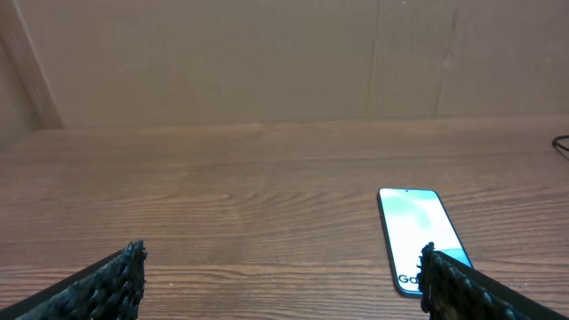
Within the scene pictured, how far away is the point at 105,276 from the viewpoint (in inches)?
2.97

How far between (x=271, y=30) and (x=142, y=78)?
283 millimetres

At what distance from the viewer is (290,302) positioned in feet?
0.868

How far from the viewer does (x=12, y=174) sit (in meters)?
0.483

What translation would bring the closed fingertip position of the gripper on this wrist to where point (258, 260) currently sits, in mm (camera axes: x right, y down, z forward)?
(-28, 72, 213)

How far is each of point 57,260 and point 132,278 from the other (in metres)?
0.318

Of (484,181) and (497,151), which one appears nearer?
(484,181)

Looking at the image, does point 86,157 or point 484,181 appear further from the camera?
point 86,157

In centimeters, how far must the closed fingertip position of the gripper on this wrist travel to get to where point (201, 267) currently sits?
23.9

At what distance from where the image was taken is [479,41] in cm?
54.6

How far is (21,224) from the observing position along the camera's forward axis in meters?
0.373

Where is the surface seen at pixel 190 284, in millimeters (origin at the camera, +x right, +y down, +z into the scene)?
(-94, 123, 285)

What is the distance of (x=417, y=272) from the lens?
27.6 cm

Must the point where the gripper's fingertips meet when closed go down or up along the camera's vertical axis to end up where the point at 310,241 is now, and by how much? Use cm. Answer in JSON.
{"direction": "down", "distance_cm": 5.8}

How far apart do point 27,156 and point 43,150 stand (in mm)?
25

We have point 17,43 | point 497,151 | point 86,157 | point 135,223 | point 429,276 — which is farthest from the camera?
point 17,43

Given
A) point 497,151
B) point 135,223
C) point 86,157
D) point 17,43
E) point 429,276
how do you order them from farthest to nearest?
1. point 17,43
2. point 86,157
3. point 497,151
4. point 135,223
5. point 429,276

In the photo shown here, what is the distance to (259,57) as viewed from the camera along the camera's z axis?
0.568 metres

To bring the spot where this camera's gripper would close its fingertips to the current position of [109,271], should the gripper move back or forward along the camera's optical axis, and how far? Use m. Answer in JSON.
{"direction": "back", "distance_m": 0.018}

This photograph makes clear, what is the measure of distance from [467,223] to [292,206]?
8.28 inches

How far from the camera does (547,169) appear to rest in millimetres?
429

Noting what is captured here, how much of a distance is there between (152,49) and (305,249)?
49.2 cm

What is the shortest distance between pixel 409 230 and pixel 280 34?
0.418m

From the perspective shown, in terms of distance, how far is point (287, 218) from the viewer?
0.363 m

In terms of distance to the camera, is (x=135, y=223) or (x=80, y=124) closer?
(x=135, y=223)

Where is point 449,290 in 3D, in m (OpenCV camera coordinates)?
(0.046, 0.036, 0.080)

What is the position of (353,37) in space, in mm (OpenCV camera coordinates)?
(130, -234, 548)
